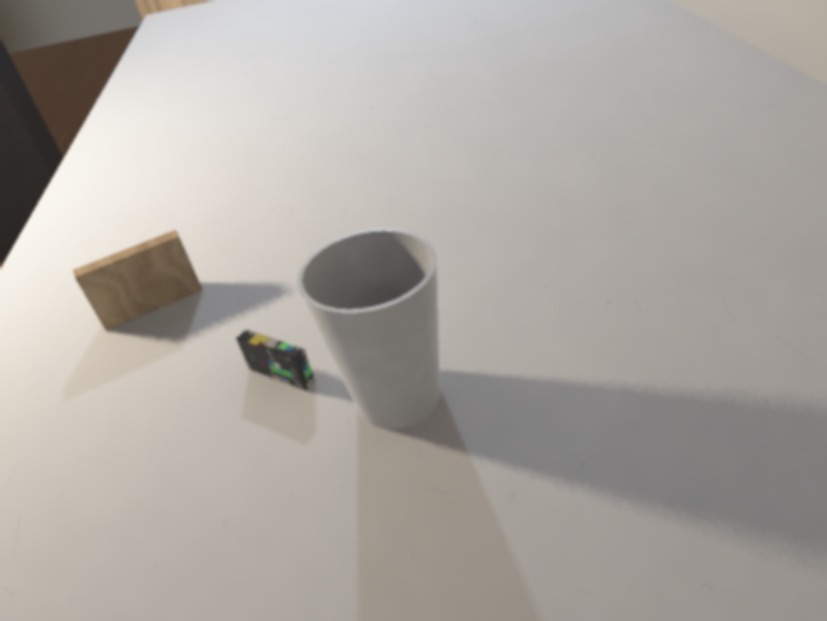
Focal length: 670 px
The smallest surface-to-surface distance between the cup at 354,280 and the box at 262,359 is 34 mm.
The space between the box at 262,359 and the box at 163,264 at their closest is 129 mm.
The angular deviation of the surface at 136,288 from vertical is 0 degrees.
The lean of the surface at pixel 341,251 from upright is 7 degrees.
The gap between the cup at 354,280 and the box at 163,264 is 208 mm.
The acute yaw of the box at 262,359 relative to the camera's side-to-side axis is 32 degrees.
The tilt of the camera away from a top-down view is 52 degrees.
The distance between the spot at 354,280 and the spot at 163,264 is 227 mm.
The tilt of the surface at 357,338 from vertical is 7 degrees.
